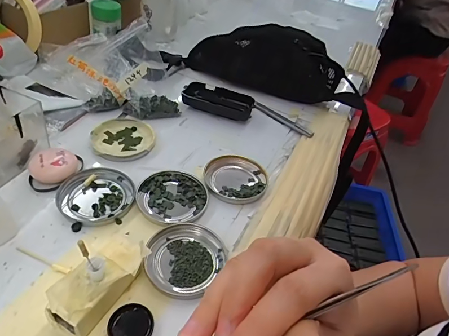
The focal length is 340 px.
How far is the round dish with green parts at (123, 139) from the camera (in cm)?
45.0
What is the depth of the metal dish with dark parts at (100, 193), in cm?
37.3
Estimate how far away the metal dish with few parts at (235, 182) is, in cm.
42.4
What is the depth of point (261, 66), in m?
0.58
